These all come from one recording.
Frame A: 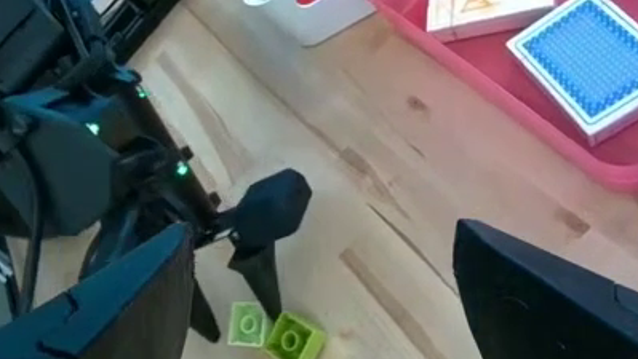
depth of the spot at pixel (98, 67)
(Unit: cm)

30.5

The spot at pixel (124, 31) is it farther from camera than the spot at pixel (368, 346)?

Yes.

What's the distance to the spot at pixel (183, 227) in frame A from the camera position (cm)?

10.2

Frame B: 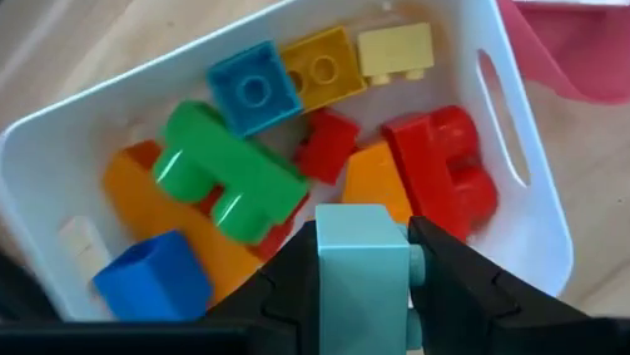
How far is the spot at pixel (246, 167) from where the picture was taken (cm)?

16.8

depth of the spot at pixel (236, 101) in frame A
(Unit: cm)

52.1

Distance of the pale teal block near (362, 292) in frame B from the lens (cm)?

8.4

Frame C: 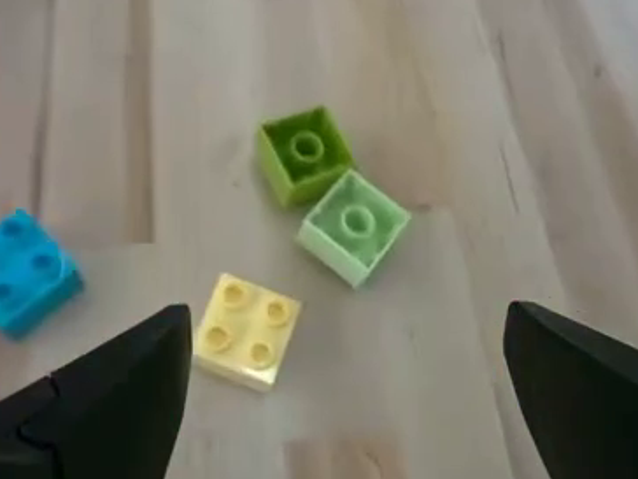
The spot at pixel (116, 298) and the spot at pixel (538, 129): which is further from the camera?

spot at pixel (538, 129)

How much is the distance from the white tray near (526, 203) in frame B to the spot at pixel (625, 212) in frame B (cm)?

9.9

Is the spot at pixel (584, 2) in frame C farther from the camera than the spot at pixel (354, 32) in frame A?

No.

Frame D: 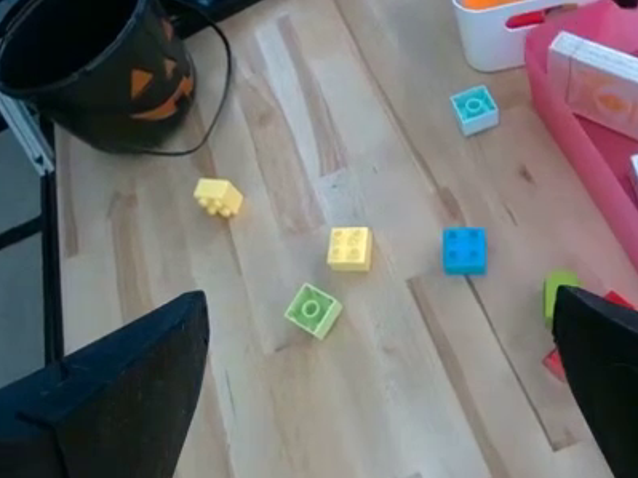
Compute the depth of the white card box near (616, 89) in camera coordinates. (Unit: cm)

37.8

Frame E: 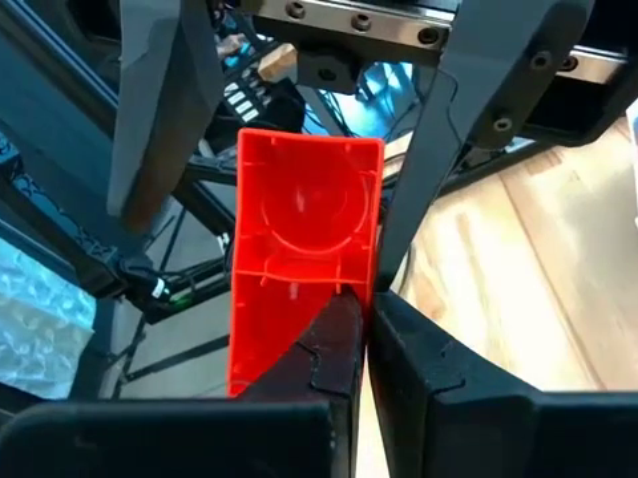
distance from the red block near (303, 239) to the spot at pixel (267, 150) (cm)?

2.2

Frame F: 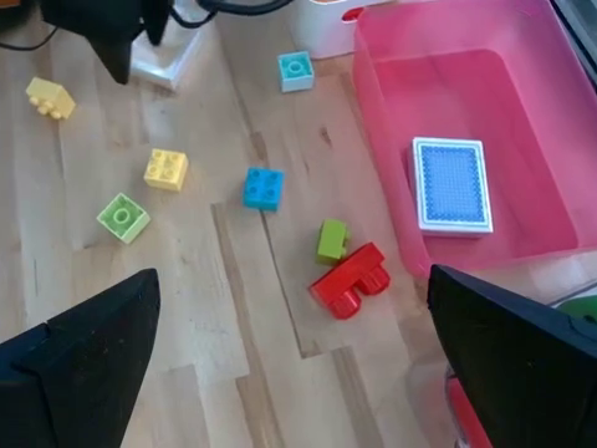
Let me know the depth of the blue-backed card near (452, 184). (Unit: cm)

37.7

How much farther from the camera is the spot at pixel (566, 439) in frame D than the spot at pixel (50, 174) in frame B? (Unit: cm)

15.4

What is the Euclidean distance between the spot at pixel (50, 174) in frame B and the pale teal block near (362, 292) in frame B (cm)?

16.4

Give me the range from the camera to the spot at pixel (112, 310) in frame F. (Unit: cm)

7.7

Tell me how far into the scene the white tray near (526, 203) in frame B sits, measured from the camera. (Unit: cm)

16.5

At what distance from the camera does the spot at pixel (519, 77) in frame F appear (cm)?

44.0

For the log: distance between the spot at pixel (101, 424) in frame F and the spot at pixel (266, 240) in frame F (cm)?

29.7

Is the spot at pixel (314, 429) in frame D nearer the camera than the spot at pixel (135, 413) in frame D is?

No.

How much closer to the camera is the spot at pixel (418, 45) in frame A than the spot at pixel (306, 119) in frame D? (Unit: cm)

9.2

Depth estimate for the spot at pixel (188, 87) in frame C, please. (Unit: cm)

25.6

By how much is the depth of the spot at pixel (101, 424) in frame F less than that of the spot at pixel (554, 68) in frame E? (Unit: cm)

3.6

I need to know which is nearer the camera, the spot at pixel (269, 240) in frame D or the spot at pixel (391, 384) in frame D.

spot at pixel (391, 384) in frame D

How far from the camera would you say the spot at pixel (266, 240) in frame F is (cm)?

36.9

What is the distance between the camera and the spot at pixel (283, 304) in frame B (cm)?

6.4

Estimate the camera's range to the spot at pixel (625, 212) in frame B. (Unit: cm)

21.7

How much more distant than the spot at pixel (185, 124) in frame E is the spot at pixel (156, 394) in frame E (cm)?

202.7

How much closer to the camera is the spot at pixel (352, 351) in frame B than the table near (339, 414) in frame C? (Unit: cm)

12.9

